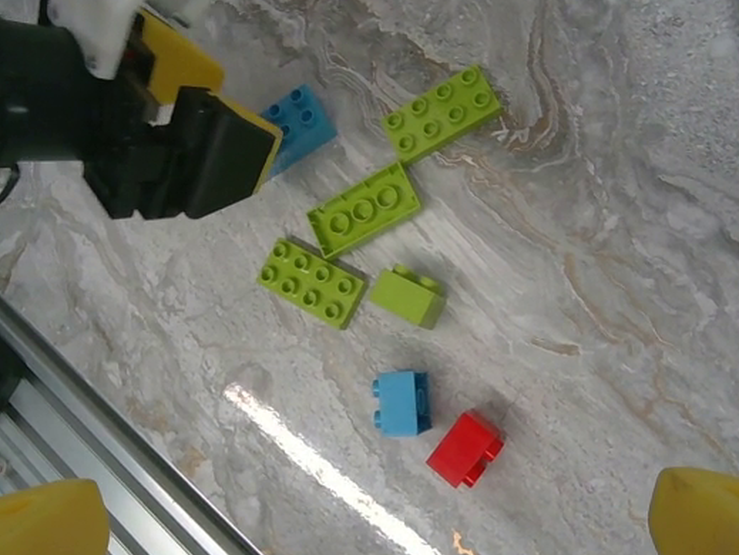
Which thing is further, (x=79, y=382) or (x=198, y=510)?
(x=79, y=382)

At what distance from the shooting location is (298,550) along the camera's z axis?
31.6 cm

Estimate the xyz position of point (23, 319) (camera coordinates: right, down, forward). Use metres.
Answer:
(-0.259, 0.032, 0.413)

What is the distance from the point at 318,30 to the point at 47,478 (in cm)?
35.7

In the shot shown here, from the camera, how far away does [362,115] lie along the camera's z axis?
0.35 metres

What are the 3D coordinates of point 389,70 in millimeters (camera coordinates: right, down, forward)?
(12, -128, 345)

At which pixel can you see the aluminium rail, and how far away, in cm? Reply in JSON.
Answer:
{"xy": [128, 476], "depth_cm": 36.1}

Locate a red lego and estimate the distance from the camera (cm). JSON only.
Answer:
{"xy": [467, 450], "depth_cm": 26.5}

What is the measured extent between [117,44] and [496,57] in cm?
20.4

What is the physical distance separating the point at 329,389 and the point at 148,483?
140mm

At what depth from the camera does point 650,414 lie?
0.886 ft

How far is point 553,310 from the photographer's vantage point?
292 mm

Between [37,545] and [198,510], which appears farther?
[198,510]

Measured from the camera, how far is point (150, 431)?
0.36 m

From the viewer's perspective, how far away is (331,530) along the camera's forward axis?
1.024ft

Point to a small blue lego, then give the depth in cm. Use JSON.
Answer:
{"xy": [403, 404], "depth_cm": 27.8}

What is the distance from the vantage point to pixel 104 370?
0.38 m

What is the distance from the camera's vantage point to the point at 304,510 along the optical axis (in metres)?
0.32

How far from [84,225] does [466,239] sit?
27.8cm

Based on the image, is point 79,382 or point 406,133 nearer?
point 406,133
